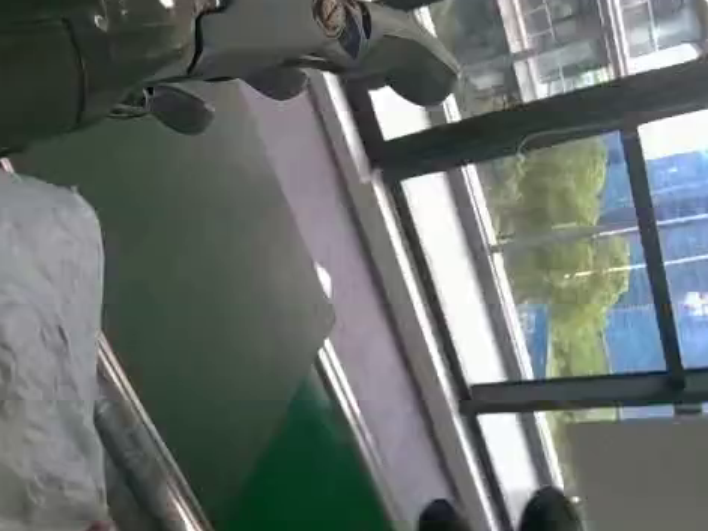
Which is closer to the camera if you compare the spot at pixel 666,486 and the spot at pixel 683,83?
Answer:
the spot at pixel 683,83
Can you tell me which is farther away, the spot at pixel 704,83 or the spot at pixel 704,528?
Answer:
the spot at pixel 704,528
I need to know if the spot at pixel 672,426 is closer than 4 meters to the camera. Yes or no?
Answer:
yes
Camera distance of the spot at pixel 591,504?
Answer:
2.86 meters
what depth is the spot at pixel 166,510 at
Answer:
0.35 meters
